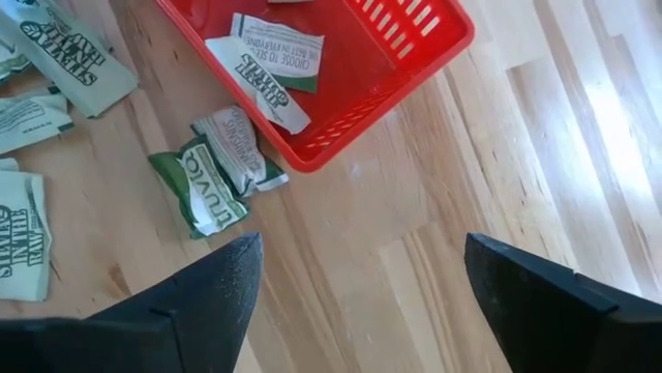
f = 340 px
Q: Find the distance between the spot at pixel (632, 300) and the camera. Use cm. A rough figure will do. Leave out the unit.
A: 6
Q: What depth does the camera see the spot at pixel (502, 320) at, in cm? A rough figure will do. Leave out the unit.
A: 9
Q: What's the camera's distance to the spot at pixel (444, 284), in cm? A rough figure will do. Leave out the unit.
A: 21
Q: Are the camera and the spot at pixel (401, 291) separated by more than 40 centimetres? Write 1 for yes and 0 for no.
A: 0
